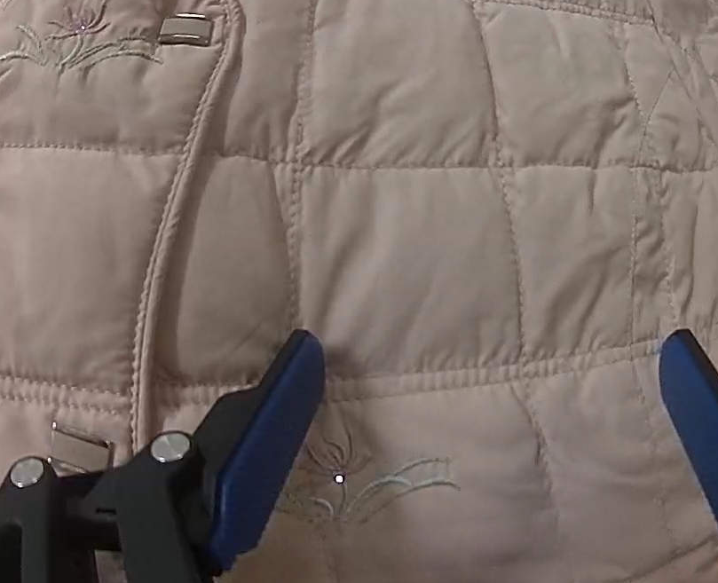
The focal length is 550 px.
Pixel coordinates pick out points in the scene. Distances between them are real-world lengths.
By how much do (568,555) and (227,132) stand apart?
0.449 ft

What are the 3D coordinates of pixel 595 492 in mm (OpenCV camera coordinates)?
(60, 57, 131)

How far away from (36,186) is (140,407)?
5.7 cm

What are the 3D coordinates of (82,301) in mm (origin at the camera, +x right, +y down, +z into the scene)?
(-65, 5, 116)

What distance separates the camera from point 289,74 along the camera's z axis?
13.6 centimetres

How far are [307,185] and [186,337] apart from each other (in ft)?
0.155

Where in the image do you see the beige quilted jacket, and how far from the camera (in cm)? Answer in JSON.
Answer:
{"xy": [401, 118], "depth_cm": 14.3}

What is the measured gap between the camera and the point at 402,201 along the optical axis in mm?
139

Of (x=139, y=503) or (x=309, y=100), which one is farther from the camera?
(x=309, y=100)

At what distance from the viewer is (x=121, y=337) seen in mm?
117

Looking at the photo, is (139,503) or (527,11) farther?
(527,11)

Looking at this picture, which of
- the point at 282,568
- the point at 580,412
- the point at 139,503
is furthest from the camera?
the point at 580,412

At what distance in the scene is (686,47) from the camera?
175 mm

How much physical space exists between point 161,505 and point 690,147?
19.7 cm

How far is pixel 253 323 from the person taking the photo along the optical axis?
12.5 centimetres

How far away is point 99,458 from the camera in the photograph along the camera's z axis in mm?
111

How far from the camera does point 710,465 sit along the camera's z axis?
7.8cm

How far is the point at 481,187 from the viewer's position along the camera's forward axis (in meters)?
0.146
